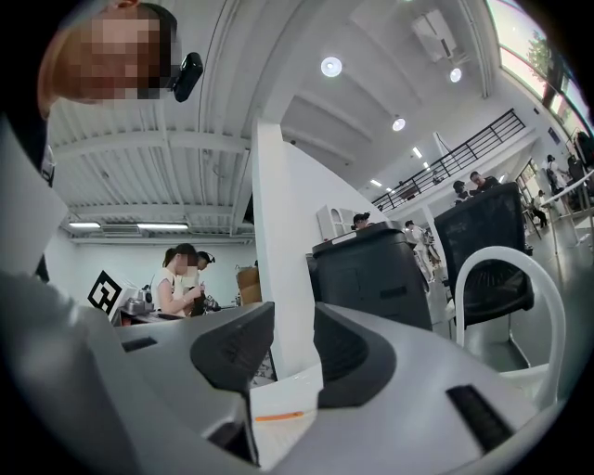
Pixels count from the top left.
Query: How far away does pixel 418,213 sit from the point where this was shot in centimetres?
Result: 419.6 centimeters.
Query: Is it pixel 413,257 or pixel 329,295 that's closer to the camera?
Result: Pixel 413,257.
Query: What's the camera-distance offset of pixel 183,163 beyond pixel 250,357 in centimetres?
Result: 156.6 centimeters.
